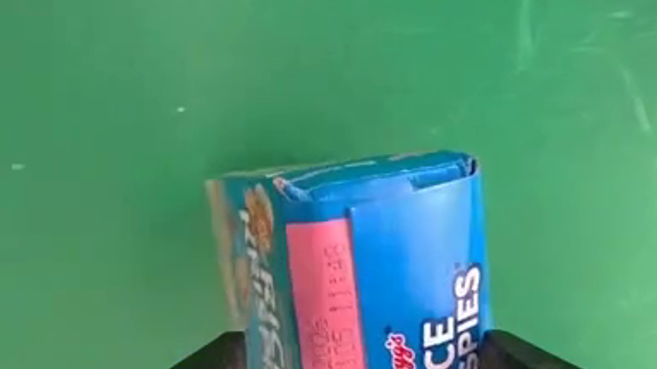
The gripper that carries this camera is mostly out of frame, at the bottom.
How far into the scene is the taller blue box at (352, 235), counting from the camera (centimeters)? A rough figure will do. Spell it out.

Nine centimetres

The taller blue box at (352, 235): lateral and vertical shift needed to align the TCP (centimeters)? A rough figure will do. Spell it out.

Left one centimetre, then up three centimetres

